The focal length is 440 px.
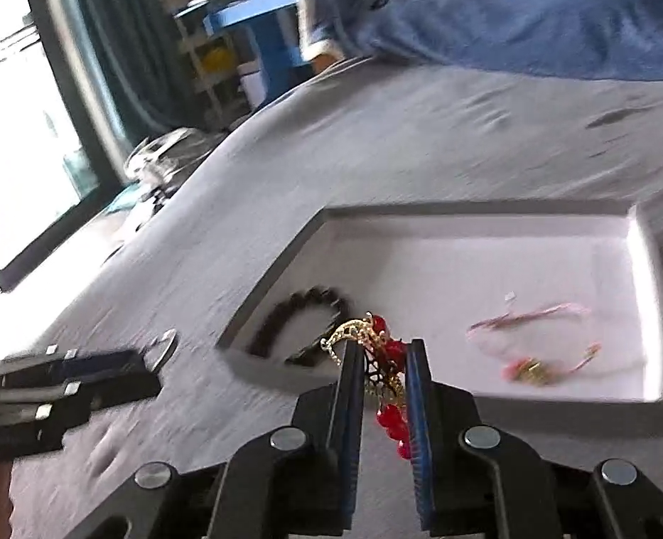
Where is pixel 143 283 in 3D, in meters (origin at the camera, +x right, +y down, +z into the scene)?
(-0.221, 0.018, 0.481)

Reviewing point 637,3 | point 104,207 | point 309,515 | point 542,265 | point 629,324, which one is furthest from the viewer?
point 104,207

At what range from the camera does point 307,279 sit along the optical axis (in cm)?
39.6

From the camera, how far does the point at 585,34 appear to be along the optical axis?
0.665 metres

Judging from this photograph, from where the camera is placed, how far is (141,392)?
0.208 meters

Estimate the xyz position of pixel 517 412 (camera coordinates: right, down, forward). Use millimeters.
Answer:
(95, 76, 205)

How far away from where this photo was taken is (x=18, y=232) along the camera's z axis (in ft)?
5.705

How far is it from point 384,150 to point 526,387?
0.421 m

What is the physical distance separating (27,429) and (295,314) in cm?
24.4

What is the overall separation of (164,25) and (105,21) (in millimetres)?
335

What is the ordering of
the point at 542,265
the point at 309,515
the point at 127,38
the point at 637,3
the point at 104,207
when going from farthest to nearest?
1. the point at 104,207
2. the point at 127,38
3. the point at 637,3
4. the point at 542,265
5. the point at 309,515

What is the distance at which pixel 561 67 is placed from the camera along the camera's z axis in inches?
28.37

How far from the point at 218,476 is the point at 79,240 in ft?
6.840

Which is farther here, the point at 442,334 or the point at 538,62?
the point at 538,62

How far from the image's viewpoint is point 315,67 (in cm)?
105.3

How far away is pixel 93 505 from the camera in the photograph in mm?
257

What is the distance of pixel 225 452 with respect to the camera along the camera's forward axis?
273 mm

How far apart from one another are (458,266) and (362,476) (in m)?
0.190

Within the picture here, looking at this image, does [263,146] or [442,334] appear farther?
[263,146]

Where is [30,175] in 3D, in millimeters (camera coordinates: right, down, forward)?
(-1494, -433, 1740)

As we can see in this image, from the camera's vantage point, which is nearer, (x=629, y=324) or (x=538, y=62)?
(x=629, y=324)

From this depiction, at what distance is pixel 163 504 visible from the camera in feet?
0.212
